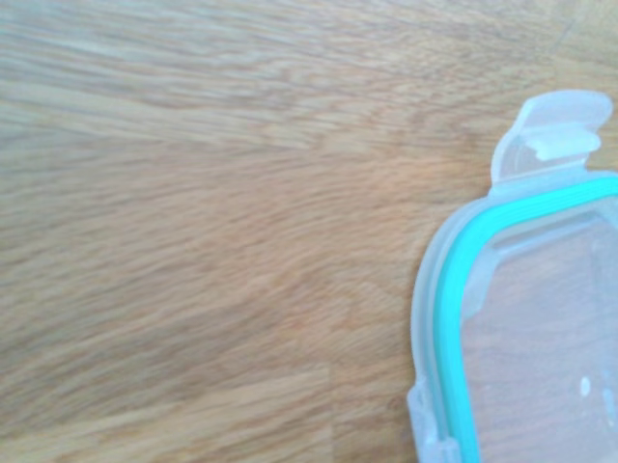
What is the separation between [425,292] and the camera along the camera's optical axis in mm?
151

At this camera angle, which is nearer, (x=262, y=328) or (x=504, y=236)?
(x=262, y=328)

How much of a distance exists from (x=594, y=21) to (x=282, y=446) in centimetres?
18.5

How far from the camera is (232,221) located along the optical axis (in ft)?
0.389

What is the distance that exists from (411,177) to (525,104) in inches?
2.27

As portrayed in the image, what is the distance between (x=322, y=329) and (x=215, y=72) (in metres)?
0.060

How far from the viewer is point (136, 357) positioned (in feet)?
0.346

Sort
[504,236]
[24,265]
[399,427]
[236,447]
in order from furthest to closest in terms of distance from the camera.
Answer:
[504,236]
[399,427]
[236,447]
[24,265]

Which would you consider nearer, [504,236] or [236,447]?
[236,447]

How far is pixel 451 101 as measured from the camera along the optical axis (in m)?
0.162

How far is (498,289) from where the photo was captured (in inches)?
6.71

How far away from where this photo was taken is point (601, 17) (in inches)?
8.43

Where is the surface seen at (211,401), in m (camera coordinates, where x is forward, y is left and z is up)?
(0.114, 0.021, -0.033)

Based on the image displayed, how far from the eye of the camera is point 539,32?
189 millimetres

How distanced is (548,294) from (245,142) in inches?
4.56

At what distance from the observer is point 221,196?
0.385 ft

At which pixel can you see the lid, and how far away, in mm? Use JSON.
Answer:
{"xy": [521, 329], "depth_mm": 176}

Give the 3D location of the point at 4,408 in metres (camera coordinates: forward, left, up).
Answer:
(0.092, 0.050, -0.028)
